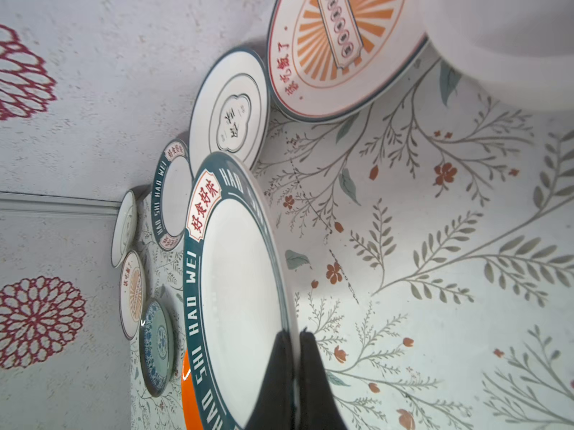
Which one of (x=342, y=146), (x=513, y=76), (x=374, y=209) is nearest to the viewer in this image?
(x=513, y=76)

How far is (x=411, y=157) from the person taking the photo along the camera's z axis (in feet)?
0.538

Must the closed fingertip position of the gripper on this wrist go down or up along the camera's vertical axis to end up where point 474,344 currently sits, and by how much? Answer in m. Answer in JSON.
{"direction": "down", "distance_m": 0.021}

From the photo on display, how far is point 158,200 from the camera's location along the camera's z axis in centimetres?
48.2

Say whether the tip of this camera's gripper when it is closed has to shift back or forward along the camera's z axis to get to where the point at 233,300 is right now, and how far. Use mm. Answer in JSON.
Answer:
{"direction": "forward", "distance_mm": 82}

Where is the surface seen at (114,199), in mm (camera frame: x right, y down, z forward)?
(-463, -41, 668)

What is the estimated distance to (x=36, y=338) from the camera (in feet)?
1.792

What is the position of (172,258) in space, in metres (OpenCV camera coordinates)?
(-0.208, 0.074, 0.449)

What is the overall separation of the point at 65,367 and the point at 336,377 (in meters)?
0.676

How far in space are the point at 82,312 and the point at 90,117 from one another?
0.465m

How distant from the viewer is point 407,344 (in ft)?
0.528

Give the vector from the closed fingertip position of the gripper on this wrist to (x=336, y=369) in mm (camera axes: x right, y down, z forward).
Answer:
(38, 70, 102)

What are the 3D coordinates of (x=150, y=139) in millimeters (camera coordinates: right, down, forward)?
(-254, -133, 457)

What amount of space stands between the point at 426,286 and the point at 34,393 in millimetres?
774

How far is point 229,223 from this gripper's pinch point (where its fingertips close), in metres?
0.098

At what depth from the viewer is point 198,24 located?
0.280m

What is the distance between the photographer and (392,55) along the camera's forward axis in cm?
16.7

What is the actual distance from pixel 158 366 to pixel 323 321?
0.401 m

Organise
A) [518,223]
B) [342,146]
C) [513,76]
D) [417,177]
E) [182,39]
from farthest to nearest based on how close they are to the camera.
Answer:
[182,39]
[342,146]
[417,177]
[518,223]
[513,76]

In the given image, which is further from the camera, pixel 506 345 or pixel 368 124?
pixel 368 124

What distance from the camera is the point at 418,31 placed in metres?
0.153

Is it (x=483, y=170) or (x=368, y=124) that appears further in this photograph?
(x=368, y=124)

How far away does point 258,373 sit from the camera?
0.150 m

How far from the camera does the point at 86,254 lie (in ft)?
2.101

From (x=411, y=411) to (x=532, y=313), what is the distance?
0.308 ft

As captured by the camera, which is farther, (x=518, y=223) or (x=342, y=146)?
(x=342, y=146)

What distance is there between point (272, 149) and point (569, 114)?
0.728 feet
